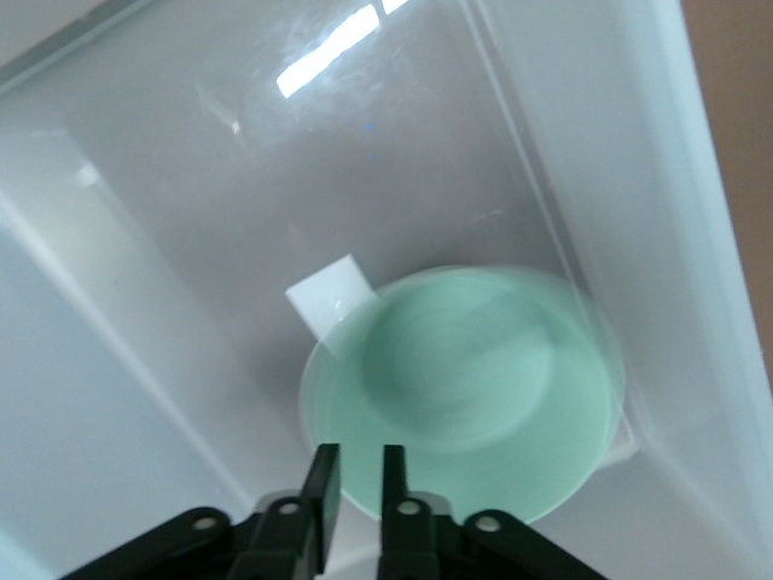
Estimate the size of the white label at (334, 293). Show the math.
Physical span ≈ 3.6 cm
Edge pixels: (301, 316), (363, 274)
Span in the image = √((363 - 301)² + (316 - 274)²) = 75 px
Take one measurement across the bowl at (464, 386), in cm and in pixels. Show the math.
Physical span ≈ 16.5 cm
Edge pixels: (301, 389), (623, 397)
Span in the image = √((623 - 301)² + (397 - 389)²) = 322 px
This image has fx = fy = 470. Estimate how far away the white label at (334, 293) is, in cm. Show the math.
Distance = focal length · physical span / span in the image = 470 · 3.6 / 75 = 22.6 cm
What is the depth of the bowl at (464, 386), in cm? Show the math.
Distance = focal length · physical span / span in the image = 470 · 16.5 / 322 = 24.1 cm
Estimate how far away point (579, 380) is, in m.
0.21
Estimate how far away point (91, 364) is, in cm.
21.9
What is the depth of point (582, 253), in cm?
21.0
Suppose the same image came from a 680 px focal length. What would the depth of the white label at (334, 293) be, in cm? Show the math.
Distance = focal length · physical span / span in the image = 680 · 3.6 / 75 = 32.6 cm
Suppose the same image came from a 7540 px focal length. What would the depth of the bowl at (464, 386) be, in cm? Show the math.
Distance = focal length · physical span / span in the image = 7540 · 16.5 / 322 = 386.4 cm
